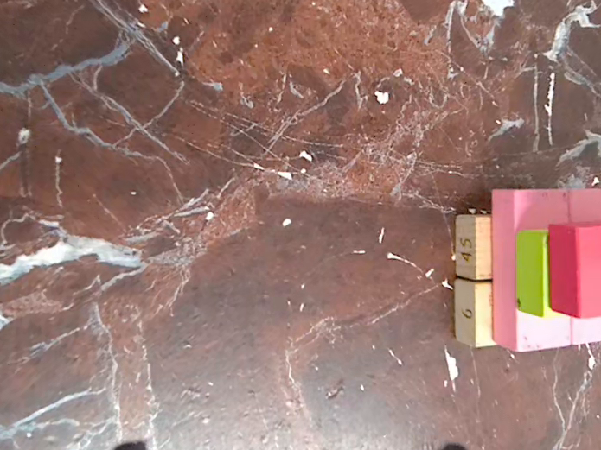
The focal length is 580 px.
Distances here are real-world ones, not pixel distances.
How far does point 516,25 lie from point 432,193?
88mm

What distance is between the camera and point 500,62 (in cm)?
26.4

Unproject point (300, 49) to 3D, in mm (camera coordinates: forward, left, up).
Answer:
(227, 0, 67)

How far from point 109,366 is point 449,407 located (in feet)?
0.473

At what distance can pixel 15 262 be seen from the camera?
195 millimetres

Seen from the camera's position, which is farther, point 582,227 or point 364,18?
point 364,18

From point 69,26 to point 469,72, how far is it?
169mm

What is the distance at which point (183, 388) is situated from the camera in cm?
21.9

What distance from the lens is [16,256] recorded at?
19.5cm

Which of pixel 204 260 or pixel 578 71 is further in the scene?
pixel 578 71

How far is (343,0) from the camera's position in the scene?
0.763ft

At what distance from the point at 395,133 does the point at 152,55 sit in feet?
0.342

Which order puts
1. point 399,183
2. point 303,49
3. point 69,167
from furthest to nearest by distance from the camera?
point 399,183
point 303,49
point 69,167

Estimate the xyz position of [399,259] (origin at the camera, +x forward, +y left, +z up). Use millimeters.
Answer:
(250, -42, -12)

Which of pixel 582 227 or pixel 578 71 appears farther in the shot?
pixel 578 71

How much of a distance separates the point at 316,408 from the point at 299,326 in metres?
0.032

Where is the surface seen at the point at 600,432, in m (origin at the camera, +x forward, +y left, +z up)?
(0.298, -0.146, -0.092)

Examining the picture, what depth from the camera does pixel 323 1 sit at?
9.04 inches

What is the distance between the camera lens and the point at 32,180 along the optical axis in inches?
7.69

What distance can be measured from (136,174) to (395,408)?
0.139 metres

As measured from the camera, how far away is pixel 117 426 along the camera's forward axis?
8.33 inches

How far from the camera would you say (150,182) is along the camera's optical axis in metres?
0.209

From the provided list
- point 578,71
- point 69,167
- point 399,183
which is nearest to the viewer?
point 69,167
